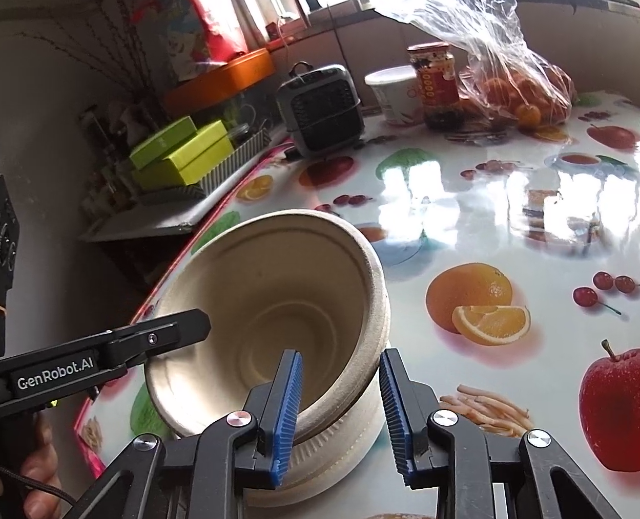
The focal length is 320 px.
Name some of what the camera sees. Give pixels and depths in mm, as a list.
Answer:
- plate (328, 456): 140 mm

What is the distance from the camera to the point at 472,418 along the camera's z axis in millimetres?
148

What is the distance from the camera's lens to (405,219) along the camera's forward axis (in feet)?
0.979

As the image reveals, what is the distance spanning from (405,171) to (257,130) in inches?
19.38

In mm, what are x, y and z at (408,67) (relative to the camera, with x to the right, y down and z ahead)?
(152, -347, 475)

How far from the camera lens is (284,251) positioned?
185 millimetres

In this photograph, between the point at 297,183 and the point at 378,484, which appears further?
the point at 297,183

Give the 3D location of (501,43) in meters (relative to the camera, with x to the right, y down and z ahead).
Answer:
(0.276, -0.348, 0.348)

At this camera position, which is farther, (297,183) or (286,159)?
(286,159)

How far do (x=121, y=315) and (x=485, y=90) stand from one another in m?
1.292

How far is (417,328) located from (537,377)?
0.295ft

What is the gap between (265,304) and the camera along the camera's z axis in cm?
19.4

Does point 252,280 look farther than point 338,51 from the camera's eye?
No

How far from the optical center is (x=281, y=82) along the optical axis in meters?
0.760

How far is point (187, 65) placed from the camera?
0.627 meters

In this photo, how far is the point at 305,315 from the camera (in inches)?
7.30

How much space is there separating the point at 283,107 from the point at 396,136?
17.9 centimetres

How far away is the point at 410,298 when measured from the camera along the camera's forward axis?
0.229 metres
